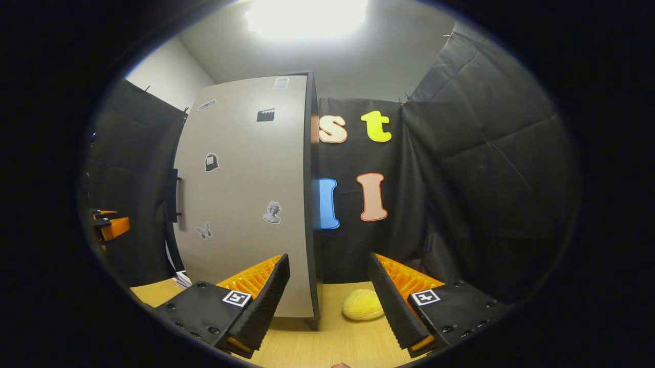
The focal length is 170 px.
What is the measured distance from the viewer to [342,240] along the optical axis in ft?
2.630

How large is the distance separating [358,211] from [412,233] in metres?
0.341

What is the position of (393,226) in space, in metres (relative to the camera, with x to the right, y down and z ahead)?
(0.367, 0.249, 0.830)

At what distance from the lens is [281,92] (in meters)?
0.337

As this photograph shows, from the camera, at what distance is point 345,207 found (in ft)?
2.729

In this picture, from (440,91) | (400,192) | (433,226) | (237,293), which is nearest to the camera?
(237,293)

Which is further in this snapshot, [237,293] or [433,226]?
[433,226]

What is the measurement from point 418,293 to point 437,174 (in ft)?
2.530

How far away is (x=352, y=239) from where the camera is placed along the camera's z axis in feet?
2.644

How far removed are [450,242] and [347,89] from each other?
49.79 inches

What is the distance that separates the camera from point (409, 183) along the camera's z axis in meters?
0.842

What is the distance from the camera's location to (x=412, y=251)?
748mm

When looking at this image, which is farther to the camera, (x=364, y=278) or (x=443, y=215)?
(x=364, y=278)

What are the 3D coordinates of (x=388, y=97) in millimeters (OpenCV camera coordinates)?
(448, -761, 977)

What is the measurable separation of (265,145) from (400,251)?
870 mm

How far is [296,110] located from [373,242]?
78.6 centimetres

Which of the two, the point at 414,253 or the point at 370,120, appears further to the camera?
the point at 370,120

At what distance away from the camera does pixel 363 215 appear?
82.8cm

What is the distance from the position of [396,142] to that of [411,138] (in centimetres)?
10.2

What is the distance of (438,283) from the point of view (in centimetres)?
7.4

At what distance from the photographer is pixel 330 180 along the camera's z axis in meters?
0.822

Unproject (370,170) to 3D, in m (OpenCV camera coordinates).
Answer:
(0.234, -0.108, 0.873)

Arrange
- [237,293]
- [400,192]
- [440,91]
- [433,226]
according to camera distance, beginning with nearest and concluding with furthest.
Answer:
[237,293], [440,91], [433,226], [400,192]
